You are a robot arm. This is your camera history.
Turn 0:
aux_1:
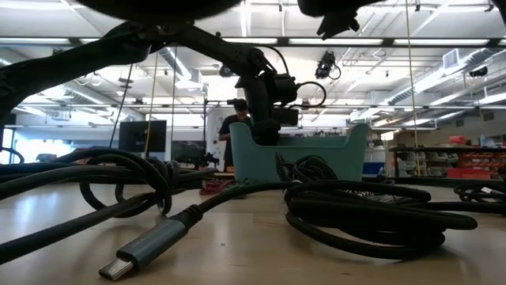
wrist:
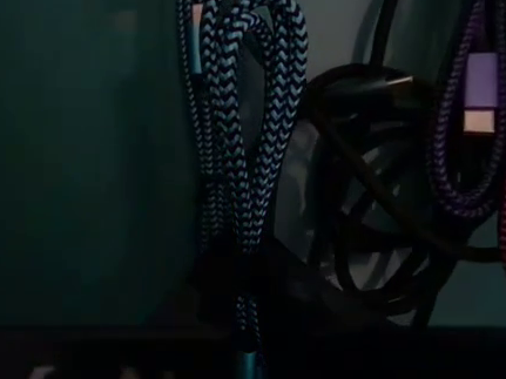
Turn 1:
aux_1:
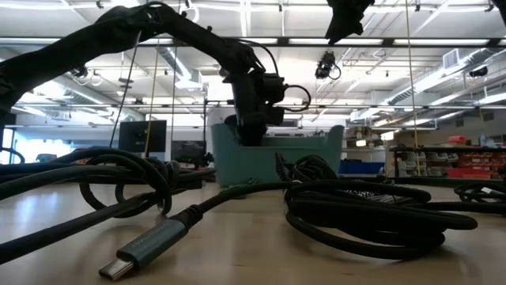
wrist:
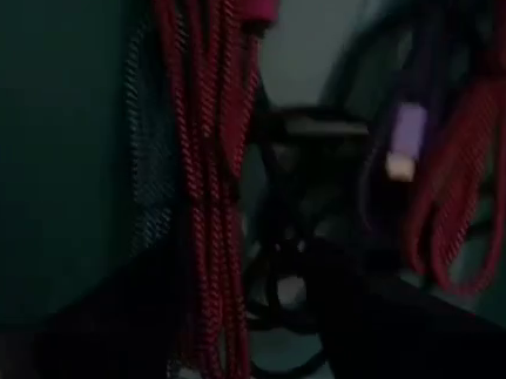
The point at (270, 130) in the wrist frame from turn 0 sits 9.9 cm from the camera.
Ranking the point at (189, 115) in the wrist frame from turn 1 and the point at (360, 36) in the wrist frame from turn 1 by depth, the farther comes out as the point at (360, 36) in the wrist frame from turn 1.
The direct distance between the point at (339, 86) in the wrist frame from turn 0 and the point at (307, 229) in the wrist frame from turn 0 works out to 4.9 cm.
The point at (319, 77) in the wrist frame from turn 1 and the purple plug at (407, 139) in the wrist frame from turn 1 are 3.4 cm apart.
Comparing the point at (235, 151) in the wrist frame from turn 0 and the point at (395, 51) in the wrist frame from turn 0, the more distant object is the point at (395, 51) in the wrist frame from turn 0.
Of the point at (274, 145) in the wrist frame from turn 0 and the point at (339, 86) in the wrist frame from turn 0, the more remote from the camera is the point at (339, 86) in the wrist frame from turn 0.
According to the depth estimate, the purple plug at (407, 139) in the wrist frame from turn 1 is 11.9 cm from the camera.
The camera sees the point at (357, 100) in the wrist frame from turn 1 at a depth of 13.0 cm.
